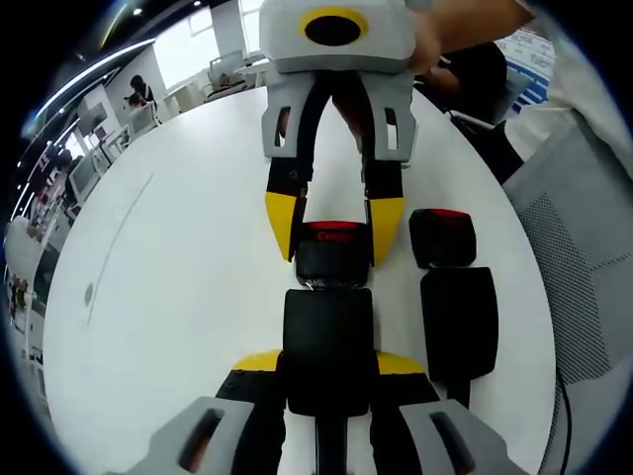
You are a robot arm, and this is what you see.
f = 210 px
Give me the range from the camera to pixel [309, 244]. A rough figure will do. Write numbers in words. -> fourteen centimetres
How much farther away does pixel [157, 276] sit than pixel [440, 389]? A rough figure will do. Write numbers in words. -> six centimetres
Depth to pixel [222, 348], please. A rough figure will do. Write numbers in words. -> thirteen centimetres
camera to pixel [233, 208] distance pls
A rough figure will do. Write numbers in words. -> twenty centimetres
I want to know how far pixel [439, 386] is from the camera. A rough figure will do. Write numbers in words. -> ten centimetres
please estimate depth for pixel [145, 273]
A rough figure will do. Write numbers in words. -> seventeen centimetres
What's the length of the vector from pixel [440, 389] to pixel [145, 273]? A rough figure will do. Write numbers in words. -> twenty-nine centimetres
